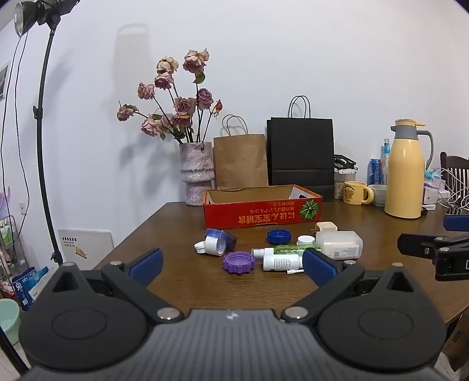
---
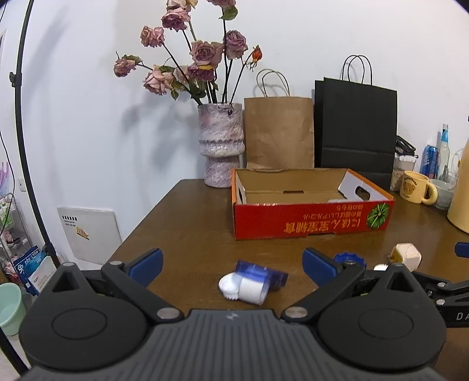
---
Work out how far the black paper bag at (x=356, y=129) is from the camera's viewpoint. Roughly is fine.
approx. 528 millimeters

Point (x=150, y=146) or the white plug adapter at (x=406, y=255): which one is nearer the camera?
the white plug adapter at (x=406, y=255)

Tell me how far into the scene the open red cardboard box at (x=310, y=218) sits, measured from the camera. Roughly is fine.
approx. 362 millimeters

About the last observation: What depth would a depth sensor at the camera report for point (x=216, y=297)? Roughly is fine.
approx. 258 millimeters

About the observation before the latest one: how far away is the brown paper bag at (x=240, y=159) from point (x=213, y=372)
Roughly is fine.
approx. 824 millimeters

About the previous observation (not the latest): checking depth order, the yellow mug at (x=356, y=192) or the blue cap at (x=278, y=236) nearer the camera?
the blue cap

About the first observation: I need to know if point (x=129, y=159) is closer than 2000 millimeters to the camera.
yes

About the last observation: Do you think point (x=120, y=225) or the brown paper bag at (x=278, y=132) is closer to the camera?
the brown paper bag at (x=278, y=132)

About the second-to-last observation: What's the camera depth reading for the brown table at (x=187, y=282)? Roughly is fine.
approx. 333 millimeters

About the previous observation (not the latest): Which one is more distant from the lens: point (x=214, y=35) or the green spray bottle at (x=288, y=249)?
point (x=214, y=35)

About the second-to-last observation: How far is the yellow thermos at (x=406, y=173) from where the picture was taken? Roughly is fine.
approx. 510 millimeters

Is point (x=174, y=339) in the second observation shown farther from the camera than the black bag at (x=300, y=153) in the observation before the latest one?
no

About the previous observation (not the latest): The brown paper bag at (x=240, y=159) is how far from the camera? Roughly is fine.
approx. 841 millimeters

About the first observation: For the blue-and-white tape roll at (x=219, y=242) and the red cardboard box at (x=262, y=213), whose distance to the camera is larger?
the red cardboard box

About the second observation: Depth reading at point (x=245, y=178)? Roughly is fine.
approx. 571 millimeters

